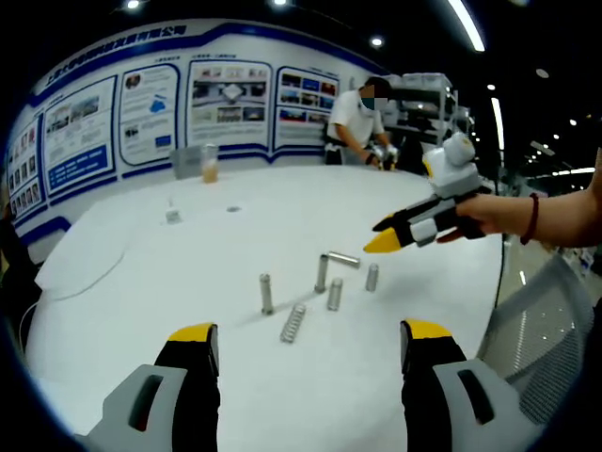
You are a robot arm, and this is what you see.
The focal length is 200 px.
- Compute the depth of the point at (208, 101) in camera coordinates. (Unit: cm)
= 157.2
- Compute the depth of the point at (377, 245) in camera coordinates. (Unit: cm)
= 26.0
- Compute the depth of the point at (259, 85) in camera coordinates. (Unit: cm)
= 177.8
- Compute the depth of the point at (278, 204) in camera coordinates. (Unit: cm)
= 57.5
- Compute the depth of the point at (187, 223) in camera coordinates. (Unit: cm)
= 43.7
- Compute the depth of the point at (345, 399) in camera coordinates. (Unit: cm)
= 13.5
